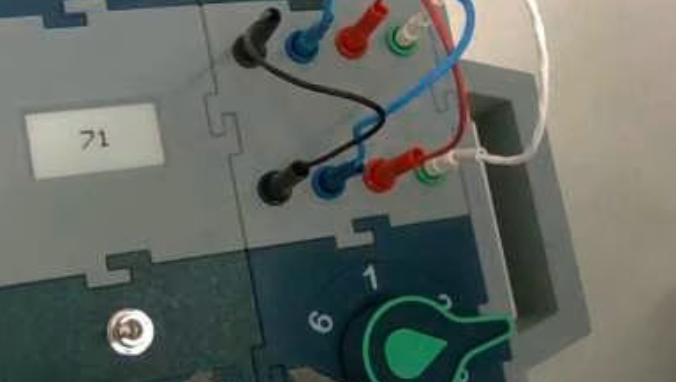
[request] Depth to the spot at (157, 242), please.
[reply] 27.7 cm
[request] Please report the distance between the lens and the green knob at (421, 345).
[reply] 28.7 cm
[request] Estimate the camera's range to the spot at (675, 182).
[reply] 49.8 cm
[request] How far from the camera would you say the spot at (659, 314) is?
[reply] 47.2 cm
[request] Please tell me the depth of the spot at (180, 161) as seen from the camera.
[reply] 28.8 cm
[request] The spot at (175, 289) — depth?
[reply] 27.6 cm
[request] what is distance between the green knob at (421, 345) and the spot at (157, 242)
[reply] 10.5 cm
[request] Along the viewing direction, how far away is the spot at (222, 141)?
[reply] 29.7 cm
